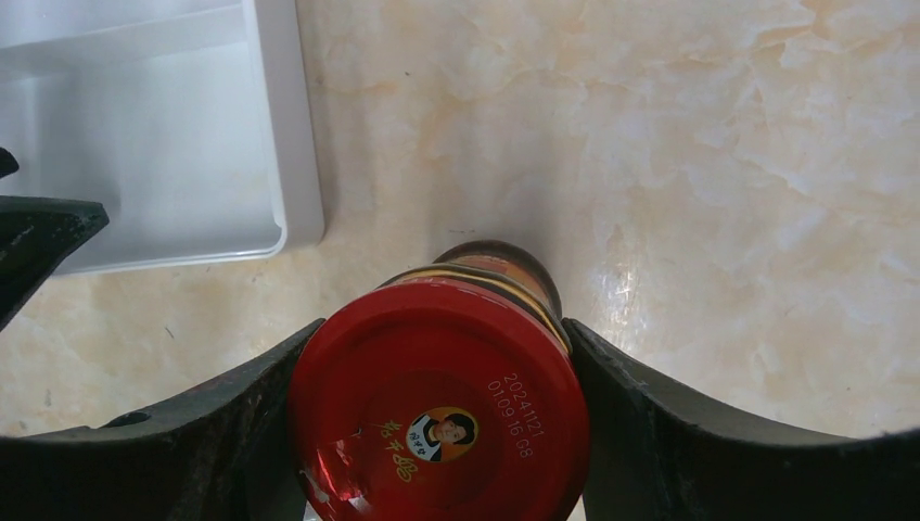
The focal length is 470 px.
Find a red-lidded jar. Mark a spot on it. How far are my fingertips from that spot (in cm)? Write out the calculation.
Where the fingertips would meet: pixel (447, 328), depth ≈ 14.9 cm
Red-lidded jar: pixel (438, 413), depth ≈ 9.7 cm
Forward = object depth − fingertip depth = 9.7 − 14.9 = -5.2 cm
Right of the fingertips ≈ 0.0 cm
Down from the fingertips ≈ 1.0 cm
Total distance = √(forward² + right² + down²) = √((-5.2)² + 0.0² + 1.0²) = 5.3 cm
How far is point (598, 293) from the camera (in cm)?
22.3
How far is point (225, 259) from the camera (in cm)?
22.4
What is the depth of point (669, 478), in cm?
7.3
